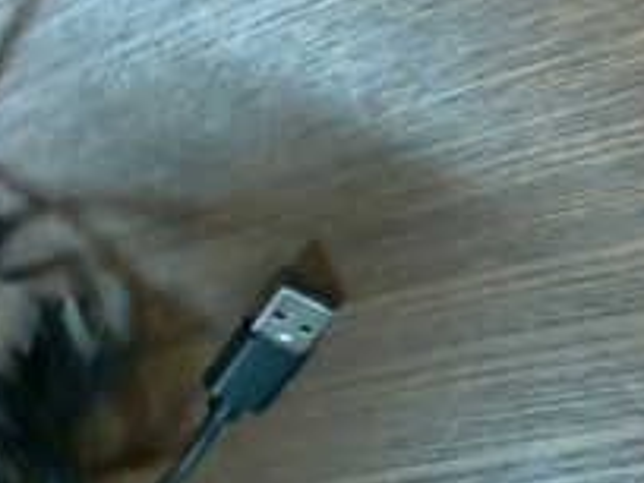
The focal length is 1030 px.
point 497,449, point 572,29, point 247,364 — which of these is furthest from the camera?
point 247,364

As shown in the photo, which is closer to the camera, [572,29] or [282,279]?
[572,29]

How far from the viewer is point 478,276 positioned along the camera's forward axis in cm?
18.5

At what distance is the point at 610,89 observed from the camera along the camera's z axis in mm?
161

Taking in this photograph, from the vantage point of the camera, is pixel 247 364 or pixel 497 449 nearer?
pixel 497 449

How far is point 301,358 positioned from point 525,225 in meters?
0.059

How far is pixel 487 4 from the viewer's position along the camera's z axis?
169 millimetres

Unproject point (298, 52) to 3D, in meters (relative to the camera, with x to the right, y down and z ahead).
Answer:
(-0.004, -0.035, 0.192)

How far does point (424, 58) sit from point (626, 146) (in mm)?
39

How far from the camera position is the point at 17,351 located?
0.857ft

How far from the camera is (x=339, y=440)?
0.703ft

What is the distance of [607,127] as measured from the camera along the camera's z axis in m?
0.164

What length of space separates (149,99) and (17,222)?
0.175 feet

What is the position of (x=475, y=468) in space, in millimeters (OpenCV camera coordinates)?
(30, 44, 198)

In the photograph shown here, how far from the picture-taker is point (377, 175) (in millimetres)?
191

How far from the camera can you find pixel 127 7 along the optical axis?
212mm

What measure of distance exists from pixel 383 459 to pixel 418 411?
15 millimetres

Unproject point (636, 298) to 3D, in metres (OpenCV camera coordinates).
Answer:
(0.054, 0.010, 0.169)

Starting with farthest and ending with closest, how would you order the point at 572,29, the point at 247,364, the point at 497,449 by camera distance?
the point at 247,364
the point at 497,449
the point at 572,29

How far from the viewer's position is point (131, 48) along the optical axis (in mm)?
214

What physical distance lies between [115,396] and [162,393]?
0.015 meters

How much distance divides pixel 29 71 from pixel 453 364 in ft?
0.370
